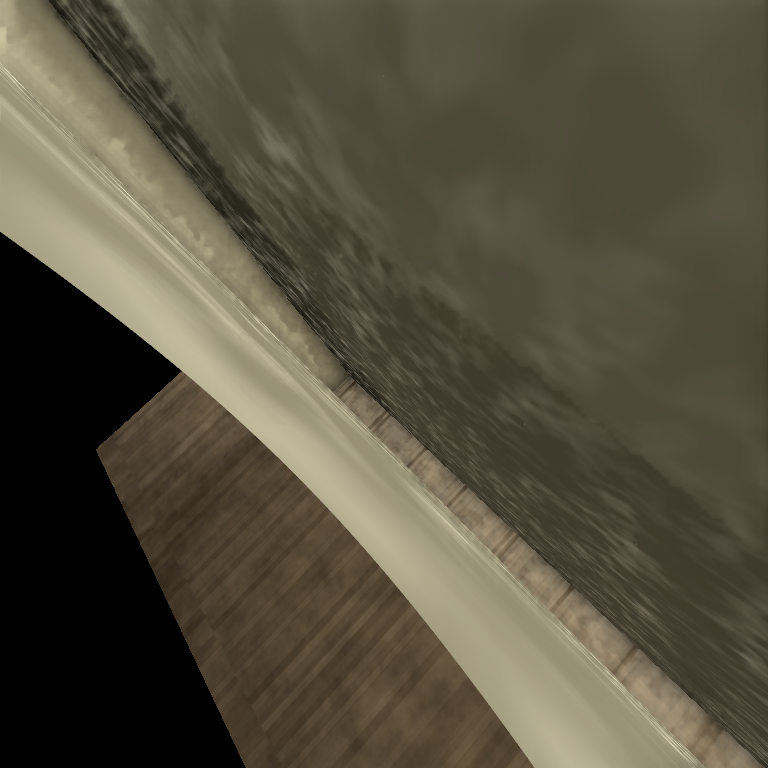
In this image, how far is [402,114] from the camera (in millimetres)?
141

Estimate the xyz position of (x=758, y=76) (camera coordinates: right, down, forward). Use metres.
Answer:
(0.069, -0.056, 0.066)

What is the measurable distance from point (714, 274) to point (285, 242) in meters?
0.475

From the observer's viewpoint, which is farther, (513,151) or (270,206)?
(270,206)

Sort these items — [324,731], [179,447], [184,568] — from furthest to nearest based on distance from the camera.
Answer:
[179,447] → [184,568] → [324,731]

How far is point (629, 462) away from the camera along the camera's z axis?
0.709 feet

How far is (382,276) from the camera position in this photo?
0.298 metres

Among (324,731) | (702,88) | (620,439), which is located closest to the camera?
(702,88)

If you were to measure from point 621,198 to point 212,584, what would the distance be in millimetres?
1645

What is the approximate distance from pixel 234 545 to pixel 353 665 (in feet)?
1.979

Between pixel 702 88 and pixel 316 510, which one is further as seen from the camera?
pixel 316 510

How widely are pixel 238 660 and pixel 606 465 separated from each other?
58.10 inches

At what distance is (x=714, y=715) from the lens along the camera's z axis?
33.01 inches

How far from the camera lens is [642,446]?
0.629ft

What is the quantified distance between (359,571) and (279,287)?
0.972 metres

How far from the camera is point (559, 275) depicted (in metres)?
0.143

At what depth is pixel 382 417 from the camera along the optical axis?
4.734ft

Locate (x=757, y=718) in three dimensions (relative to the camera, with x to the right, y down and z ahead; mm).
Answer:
(517, 463, 496)

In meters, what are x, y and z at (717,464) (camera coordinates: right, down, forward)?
(0.145, 0.035, 0.156)

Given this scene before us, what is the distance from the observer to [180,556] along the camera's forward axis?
1420 mm

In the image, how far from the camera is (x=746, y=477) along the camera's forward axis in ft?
0.488

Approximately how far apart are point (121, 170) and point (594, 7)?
2.595ft

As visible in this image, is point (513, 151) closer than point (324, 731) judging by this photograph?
Yes
